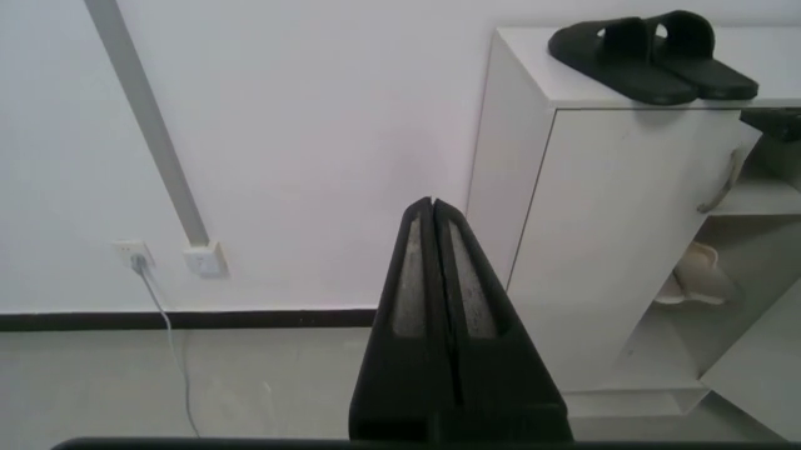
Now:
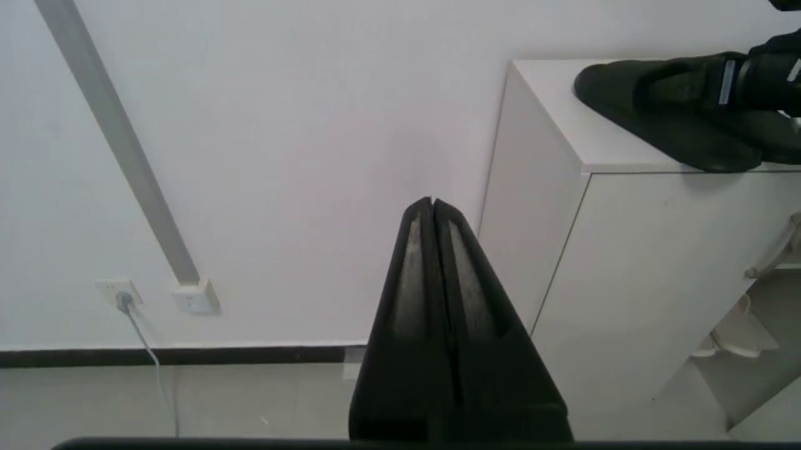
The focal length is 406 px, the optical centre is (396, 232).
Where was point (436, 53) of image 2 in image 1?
[427, 22]
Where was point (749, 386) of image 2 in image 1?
[715, 333]
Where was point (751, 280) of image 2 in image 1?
[703, 216]
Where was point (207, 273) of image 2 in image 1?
[216, 235]
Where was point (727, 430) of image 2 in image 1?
[698, 379]
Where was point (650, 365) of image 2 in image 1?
[622, 304]
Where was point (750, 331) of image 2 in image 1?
[716, 283]
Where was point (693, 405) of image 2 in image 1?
[668, 356]
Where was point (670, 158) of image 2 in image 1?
[624, 96]
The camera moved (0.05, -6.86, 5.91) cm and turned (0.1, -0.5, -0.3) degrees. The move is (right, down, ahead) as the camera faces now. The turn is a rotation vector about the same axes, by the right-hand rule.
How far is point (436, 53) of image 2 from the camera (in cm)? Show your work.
Same point in image 1: (427, 22)
Lens distortion: small
With the camera's turn undone = (427, 22) rotated by (-0.1, 0.5, 0.3) degrees = (432, 23)
Disparity in y = 23 - 53 = -30 px
Pixels from centre = 23 - 232 = -209 px
Depth = (focal length × move down - pixels from centre × move ahead) / disparity = (406 × (-6.86) - (-209) × 5.91) / (-30) = (-2785.16 - (-1235.19)) / (-30) = -1549.97 / (-30) = 51.7 cm
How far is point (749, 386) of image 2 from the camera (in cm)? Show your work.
Same point in image 1: (715, 333)
Lens distortion: too large to triangulate
Depth by eye ≈ 66.8 cm
